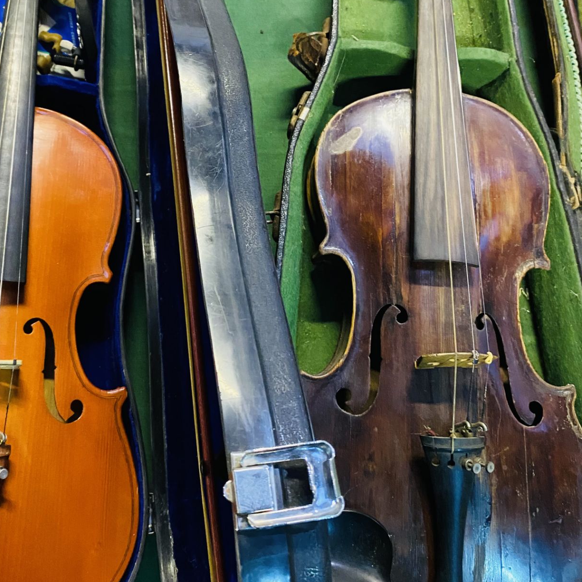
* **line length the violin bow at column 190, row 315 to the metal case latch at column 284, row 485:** 18.3 centimeters.
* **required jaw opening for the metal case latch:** 4.4 centimeters.
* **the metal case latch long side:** 6.4 centimeters.
